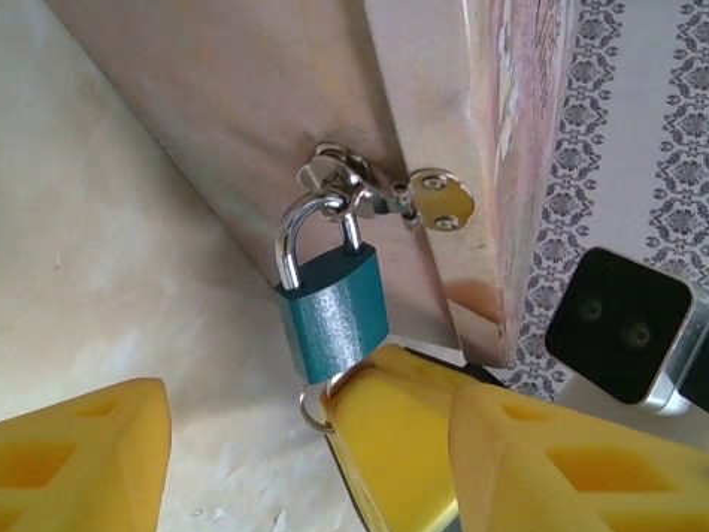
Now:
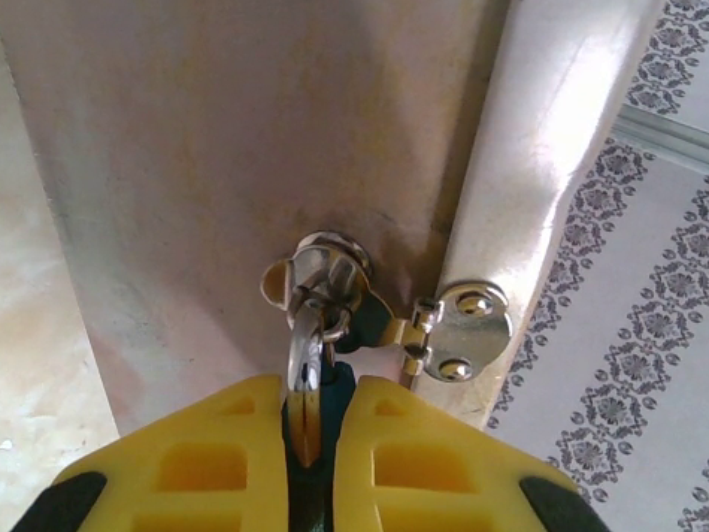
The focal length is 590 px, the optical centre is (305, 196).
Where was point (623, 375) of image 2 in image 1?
[680, 185]
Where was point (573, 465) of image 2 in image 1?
hidden
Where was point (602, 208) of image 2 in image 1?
[599, 36]
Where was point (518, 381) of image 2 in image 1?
[584, 231]
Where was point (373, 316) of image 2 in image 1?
moved
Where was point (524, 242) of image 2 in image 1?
moved
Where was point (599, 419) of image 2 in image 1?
[673, 234]
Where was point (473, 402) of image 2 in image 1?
moved
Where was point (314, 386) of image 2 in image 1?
moved
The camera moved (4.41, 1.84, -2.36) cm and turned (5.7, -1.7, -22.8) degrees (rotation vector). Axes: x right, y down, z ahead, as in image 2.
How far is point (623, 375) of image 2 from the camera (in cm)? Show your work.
In image 1: (680, 185)
Lens distortion: small
Corrected for the turn = (680, 185) rotated by (-5.7, 1.7, 22.8) degrees = (673, 398)
Parallax in x = 673 - 623 = 50 px
Pixels from centre = 673 - 305 = 368 px
Depth = (focal length * move right - pixels from centre * move ahead) / parallax = (590 * 4.41 - 368 * (-2.36)) / 50 = (2601.9 - (-868.48)) / 50 = 3470.38 / 50 = 69.4 cm
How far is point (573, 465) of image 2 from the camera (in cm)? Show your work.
In image 1: hidden, so can't triangulate
Estimated depth ≈ 66.6 cm
